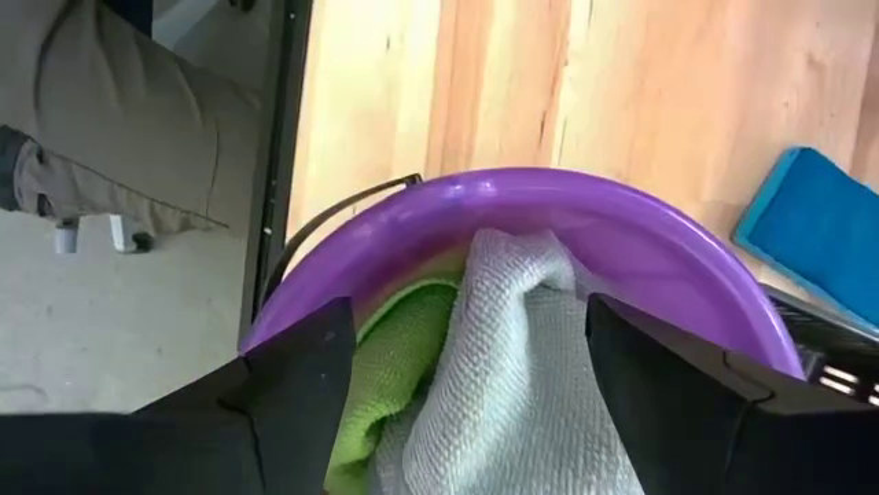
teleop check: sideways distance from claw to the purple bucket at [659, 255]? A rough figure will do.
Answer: right by 0.06 metres
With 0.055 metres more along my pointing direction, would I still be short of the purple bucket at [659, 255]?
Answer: nope
